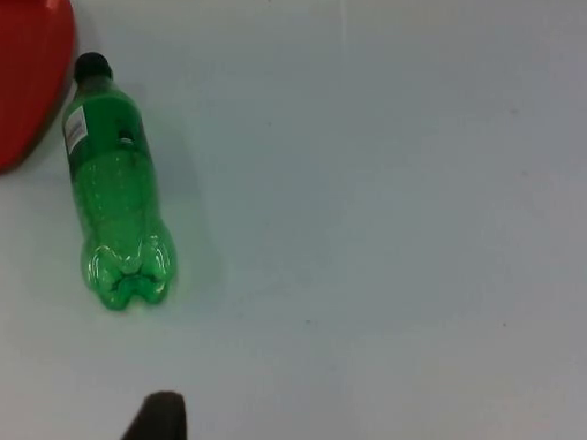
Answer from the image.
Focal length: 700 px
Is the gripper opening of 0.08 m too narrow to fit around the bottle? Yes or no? No.
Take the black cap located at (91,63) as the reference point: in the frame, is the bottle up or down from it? Down.
